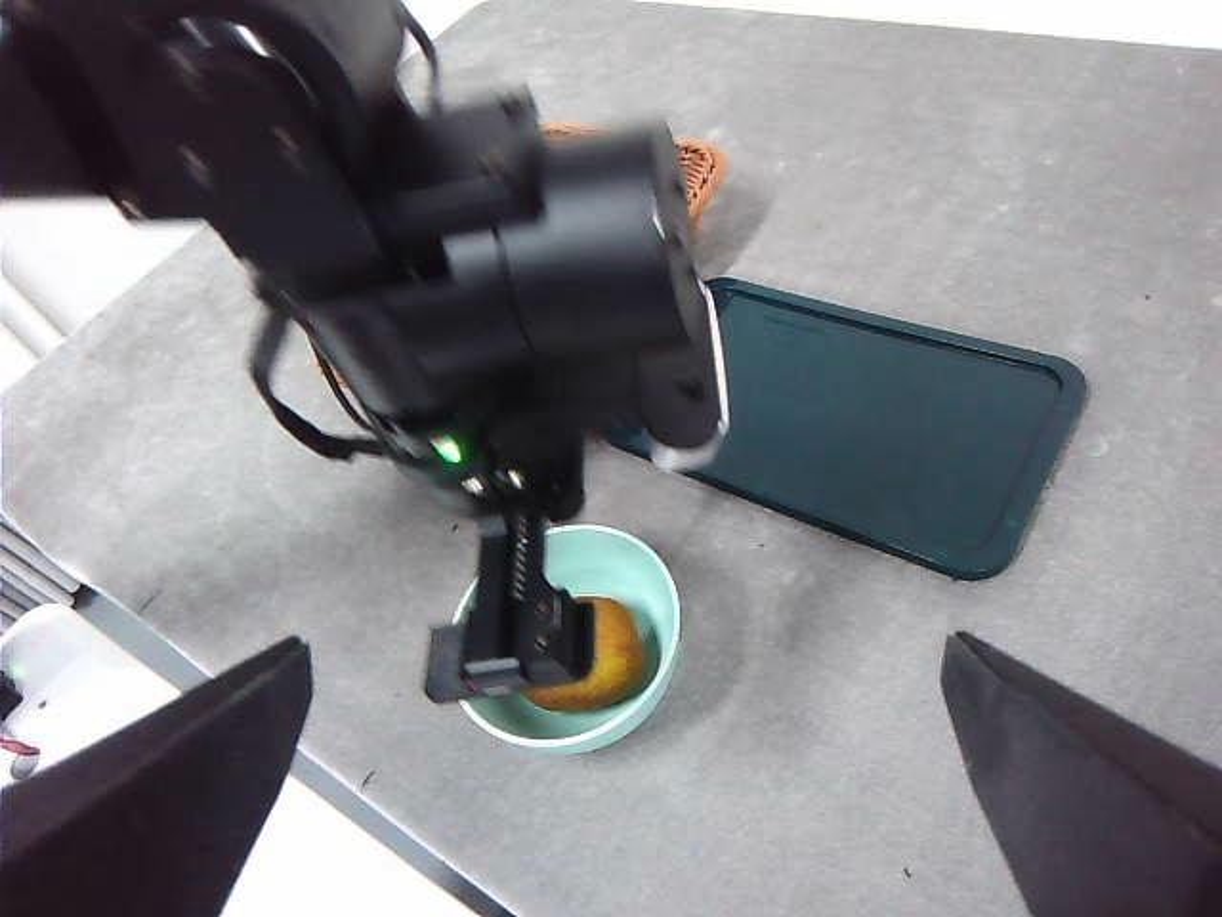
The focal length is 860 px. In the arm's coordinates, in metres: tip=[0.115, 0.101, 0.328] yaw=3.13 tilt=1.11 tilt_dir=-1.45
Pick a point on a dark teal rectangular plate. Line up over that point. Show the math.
Dark teal rectangular plate: pixel (905, 438)
Where the gripper would land: below the image
Gap right in the image ≈ 0.092 m
Gap up in the image ≈ 0.288 m
Image right, in the arm's axes = (cos(yaw), sin(yaw)) = (cos(3.13), sin(3.13)) = (-1.000, 0.012)
Image up, in the arm's axes = (-sin(yaw), cos(yaw)) = (-0.012, -1.000)
Move = gap right * image right + gap up * image up = 0.092 * (-1.000, 0.012) + 0.288 * (-0.012, -1.000) = (-0.095, -0.287) m
Goal = tip + move = (0.115, 0.101) + (-0.095, -0.287) = (0.020, -0.186) m
Length of the move = sqrt((-0.095)^2 + (-0.287)^2) = 0.302 m
Already lined up (within 0.02 m)? 0.302 >= 0.02, so no
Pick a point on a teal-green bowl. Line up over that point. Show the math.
Teal-green bowl: pixel (592, 558)
Where the gripper would land: below the image
Gap right in the image ≈ -0.089 m
Gap up in the image ≈ 0.209 m
Image right, in the arm's axes = (cos(yaw), sin(yaw)) = (cos(3.13), sin(3.13)) = (-1.000, 0.012)
Image up, in the arm's axes = (-sin(yaw), cos(yaw)) = (-0.012, -1.000)
Move = gap right * image right + gap up * image up = -0.089 * (-1.000, 0.012) + 0.209 * (-0.012, -1.000) = (0.086, -0.210) m
Goal = tip + move = (0.115, 0.101) + (0.086, -0.210) = (0.201, -0.109) m
Length of the move = sqrt(0.086^2 + (-0.210)^2) = 0.227 m
Already lined up (within 0.02 m)? 0.227 >= 0.02, so no
